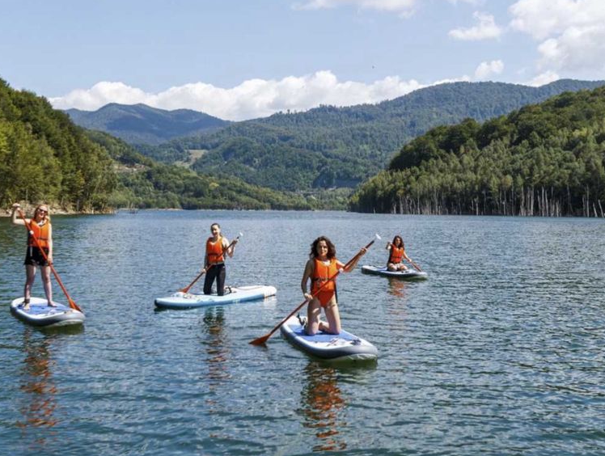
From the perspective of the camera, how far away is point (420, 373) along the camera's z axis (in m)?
17.2

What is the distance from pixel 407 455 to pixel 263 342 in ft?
32.6

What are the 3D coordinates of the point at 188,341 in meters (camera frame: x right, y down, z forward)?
(-3.75, 3.77, 21.33)

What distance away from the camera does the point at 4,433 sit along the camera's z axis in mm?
12690

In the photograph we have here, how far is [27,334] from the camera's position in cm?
2201

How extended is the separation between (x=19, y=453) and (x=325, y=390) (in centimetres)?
702

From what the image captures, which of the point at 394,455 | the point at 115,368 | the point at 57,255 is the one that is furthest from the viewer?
the point at 57,255

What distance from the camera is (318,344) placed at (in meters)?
18.7

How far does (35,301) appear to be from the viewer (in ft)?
82.6

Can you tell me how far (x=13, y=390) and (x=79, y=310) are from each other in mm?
9988

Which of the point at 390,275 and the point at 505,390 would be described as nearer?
the point at 505,390

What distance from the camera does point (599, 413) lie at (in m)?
13.8

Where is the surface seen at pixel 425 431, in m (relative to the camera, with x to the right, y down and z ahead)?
(2.50, 4.15, 12.81)

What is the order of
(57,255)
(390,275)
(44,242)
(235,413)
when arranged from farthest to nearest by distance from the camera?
(57,255) > (390,275) > (44,242) > (235,413)

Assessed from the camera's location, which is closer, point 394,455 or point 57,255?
point 394,455

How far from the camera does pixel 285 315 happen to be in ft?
86.9

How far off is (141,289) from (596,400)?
24.9 meters

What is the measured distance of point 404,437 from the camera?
40.9ft

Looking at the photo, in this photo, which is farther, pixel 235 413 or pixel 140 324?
pixel 140 324

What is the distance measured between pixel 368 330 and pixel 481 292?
1196cm

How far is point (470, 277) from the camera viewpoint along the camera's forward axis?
39690mm

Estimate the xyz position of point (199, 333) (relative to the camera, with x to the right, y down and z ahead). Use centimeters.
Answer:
(-363, 374, 2275)

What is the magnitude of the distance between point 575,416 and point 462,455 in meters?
3.65
